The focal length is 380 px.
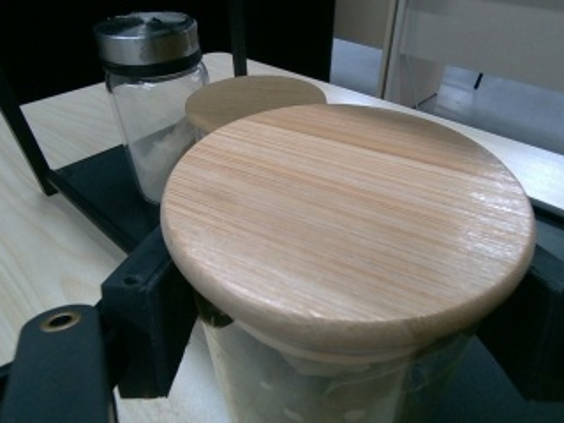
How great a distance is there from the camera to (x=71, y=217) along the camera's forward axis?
255 mm

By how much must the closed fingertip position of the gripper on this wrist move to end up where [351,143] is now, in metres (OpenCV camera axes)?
(0.003, -0.022, -0.027)

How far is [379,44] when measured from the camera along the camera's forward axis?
5.135ft

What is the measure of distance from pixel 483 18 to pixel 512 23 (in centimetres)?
9.3

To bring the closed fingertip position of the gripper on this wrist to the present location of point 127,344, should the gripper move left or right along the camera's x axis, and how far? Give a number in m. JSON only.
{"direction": "left", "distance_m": 0.040}

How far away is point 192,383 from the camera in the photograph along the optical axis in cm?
16.6

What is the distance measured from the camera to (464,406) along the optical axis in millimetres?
155

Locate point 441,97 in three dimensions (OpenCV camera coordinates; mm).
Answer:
(819, -583, 1936)

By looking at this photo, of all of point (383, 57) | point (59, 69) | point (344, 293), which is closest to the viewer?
point (344, 293)

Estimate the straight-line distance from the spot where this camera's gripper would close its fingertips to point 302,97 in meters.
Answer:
0.086

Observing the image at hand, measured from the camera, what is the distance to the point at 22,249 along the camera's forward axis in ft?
0.762

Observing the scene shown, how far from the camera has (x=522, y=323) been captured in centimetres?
7.1

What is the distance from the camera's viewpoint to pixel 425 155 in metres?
0.081

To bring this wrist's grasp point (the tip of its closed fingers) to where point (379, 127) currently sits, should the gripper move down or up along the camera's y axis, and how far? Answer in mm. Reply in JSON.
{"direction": "up", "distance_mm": 27}

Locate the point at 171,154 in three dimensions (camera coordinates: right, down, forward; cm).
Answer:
(-6.1, -3.2, 21.7)

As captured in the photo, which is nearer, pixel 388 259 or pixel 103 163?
pixel 388 259

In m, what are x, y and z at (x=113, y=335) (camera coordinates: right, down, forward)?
(-0.029, 0.021, 0.066)

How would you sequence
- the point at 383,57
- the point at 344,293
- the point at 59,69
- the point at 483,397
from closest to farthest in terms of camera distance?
the point at 344,293 < the point at 483,397 < the point at 59,69 < the point at 383,57

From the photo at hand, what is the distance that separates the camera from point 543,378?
0.222ft

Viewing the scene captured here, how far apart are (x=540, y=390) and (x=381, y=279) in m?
0.042

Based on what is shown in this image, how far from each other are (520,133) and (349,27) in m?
0.879

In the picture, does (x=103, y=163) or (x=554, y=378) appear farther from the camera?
(x=103, y=163)

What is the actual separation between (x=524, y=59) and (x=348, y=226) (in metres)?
1.526

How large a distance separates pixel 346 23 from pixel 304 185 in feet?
5.773

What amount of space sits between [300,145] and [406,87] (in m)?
1.822

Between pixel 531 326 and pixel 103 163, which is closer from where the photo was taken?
pixel 531 326

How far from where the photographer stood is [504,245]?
2.39 inches
